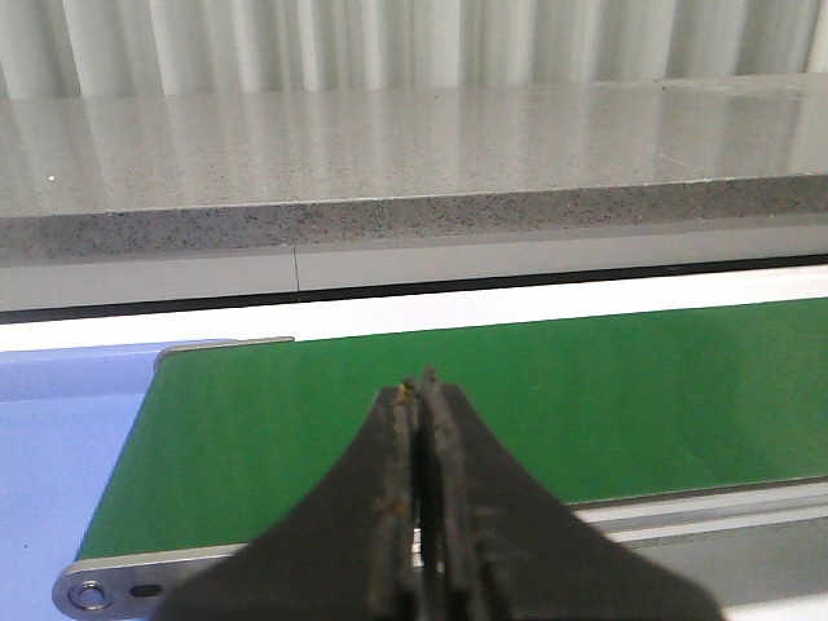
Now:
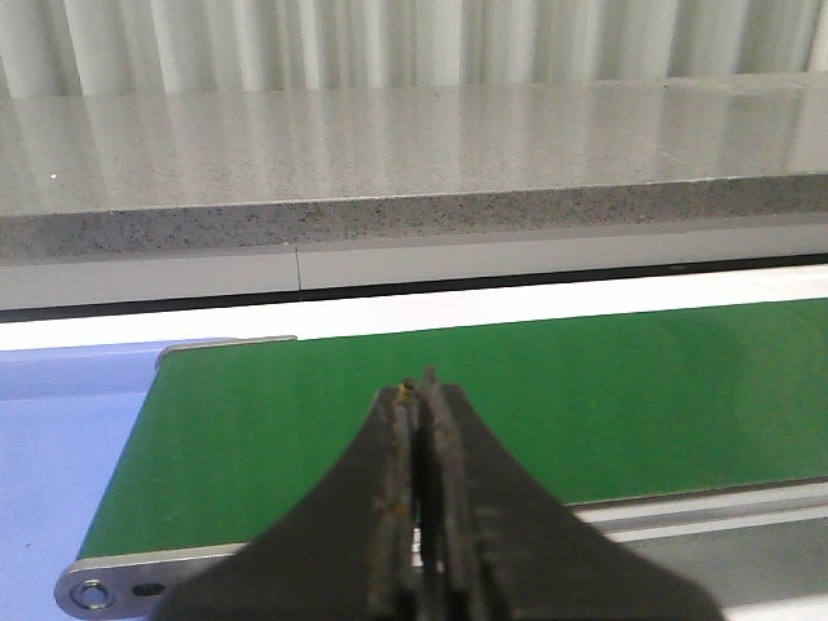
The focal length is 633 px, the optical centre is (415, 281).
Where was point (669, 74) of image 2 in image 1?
[667, 75]
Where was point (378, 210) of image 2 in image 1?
[376, 211]
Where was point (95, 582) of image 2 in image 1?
[92, 583]
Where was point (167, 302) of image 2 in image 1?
[165, 303]
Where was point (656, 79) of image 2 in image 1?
[655, 81]
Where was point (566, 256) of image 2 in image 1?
[564, 257]
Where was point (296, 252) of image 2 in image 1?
[295, 254]
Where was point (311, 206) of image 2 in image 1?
[309, 207]
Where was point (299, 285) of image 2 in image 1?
[297, 286]
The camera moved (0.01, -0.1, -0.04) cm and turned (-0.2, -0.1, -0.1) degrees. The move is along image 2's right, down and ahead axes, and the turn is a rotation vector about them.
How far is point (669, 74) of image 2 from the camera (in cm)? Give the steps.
Match in image 1: (667, 75)
Lens distortion: small
Without the rotation = (667, 75) rotated by (0.2, 0.1, 0.1) degrees = (669, 73)
Disparity in y = 73 − 74 = -1 px, too small to triangulate
Depth ≈ 110.5 cm
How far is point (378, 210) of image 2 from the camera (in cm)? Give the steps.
Match in image 1: (376, 211)
Lens distortion: small
Without the rotation = (376, 211) rotated by (0.2, 0.1, 0.1) degrees = (377, 209)
Disparity in x = 377 − 378 = -1 px, too small to triangulate
Depth ≈ 54.1 cm
